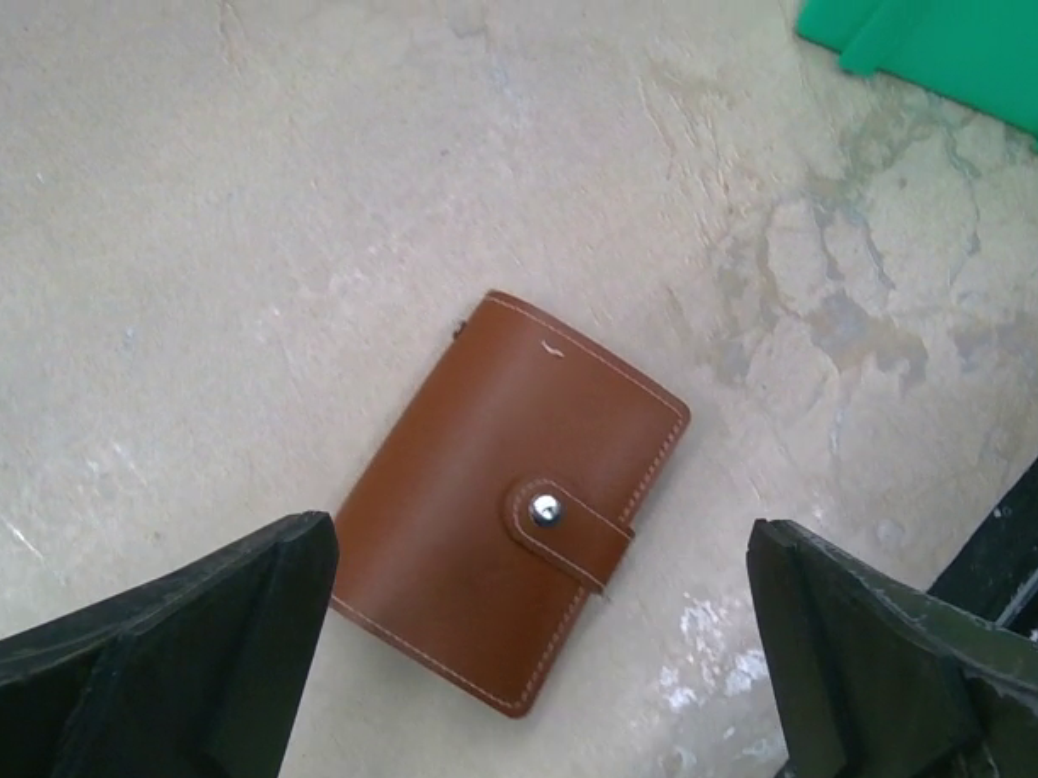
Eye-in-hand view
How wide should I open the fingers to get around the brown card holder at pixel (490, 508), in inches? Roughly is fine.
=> 3
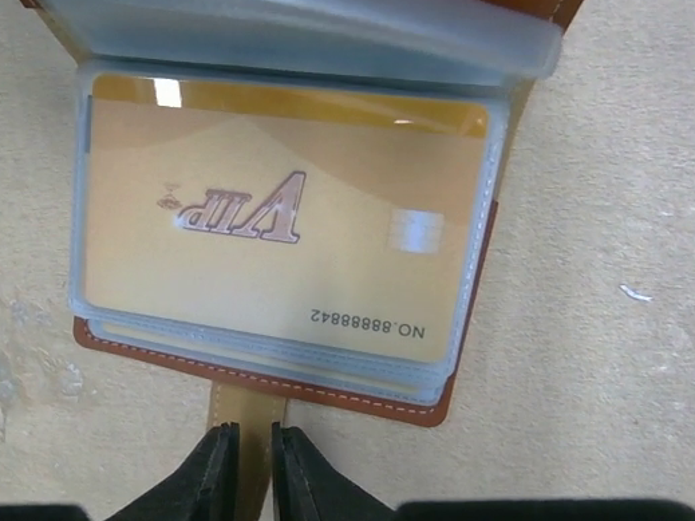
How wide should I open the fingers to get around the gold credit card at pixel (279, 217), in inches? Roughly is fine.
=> 2
